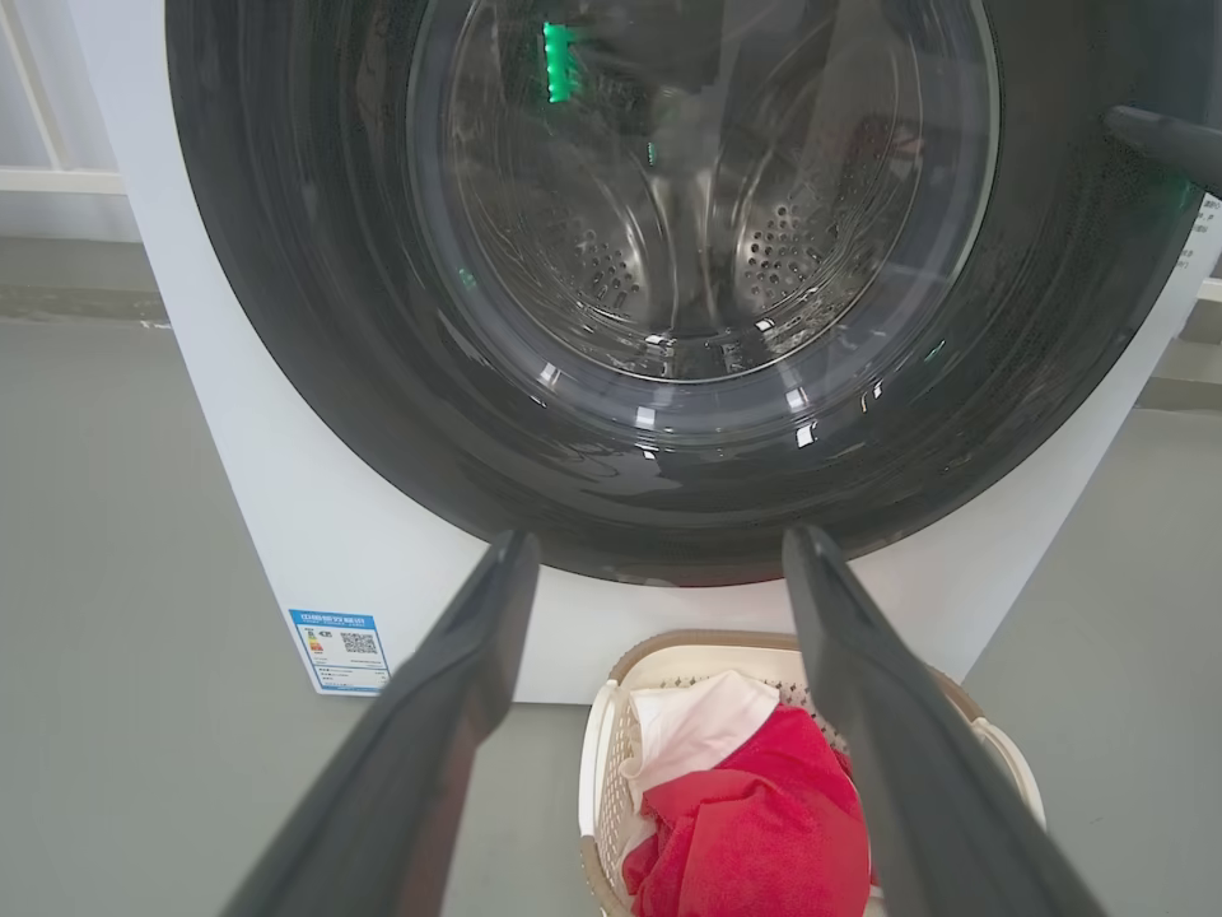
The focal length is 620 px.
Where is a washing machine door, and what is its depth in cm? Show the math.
Pixel: (355, 317)
Edge pixels: (237, 293), (1158, 293)
Size in pixels = 1158 - 237 = 921 px
Physical size ≈ 46.5 cm
Distance from the camera = focal length · physical size / size in pixels = 620 · 46.5 / 921 = 31.3 cm
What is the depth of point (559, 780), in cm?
53.2
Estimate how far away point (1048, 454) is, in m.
0.413
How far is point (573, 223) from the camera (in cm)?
35.7
